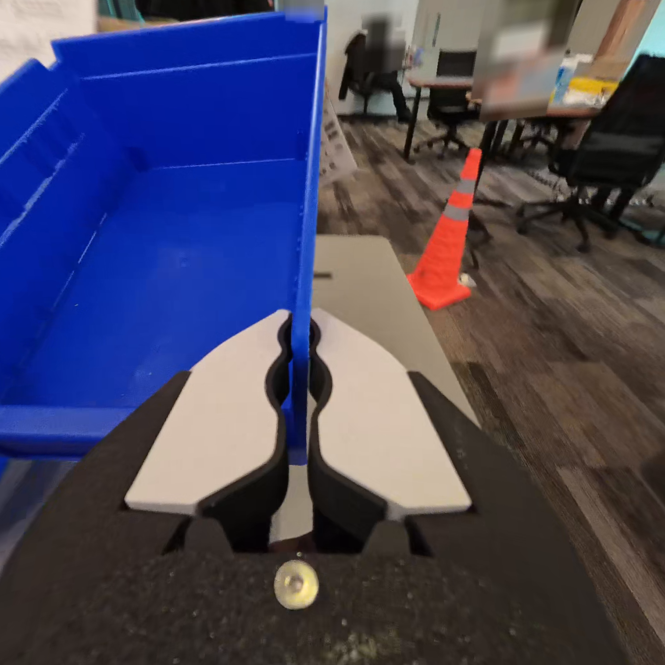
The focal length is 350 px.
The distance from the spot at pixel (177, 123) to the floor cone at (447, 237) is 1.64 meters.
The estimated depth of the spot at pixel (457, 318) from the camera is 1.83 meters.
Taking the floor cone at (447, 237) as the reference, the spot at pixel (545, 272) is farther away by 0.52 meters.
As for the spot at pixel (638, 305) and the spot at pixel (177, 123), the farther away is the spot at pixel (638, 305).
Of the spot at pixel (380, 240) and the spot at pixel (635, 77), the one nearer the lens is the spot at pixel (380, 240).
